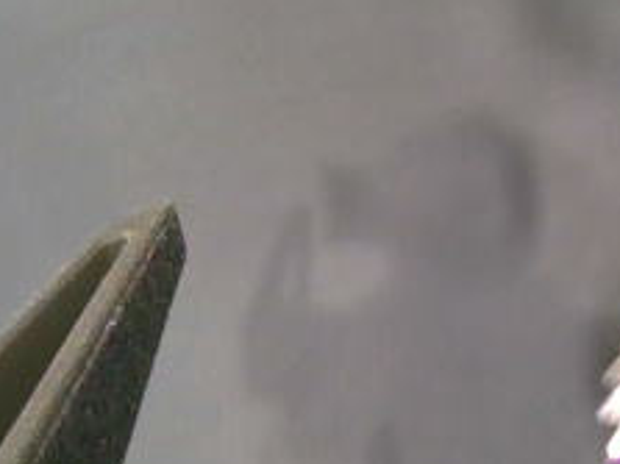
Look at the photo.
From the point at (390, 145), how far is the point at (82, 87), in millimetres? No need to be exact.
Answer: 88 mm.
How far are the point at (54, 401) and the point at (318, 259) from each other, in millimetres? No need to be exact.
Answer: 178 mm.
Along the viewing direction, how far away is the point at (362, 165), in millimetres? No need to be exact.
Answer: 262 mm.
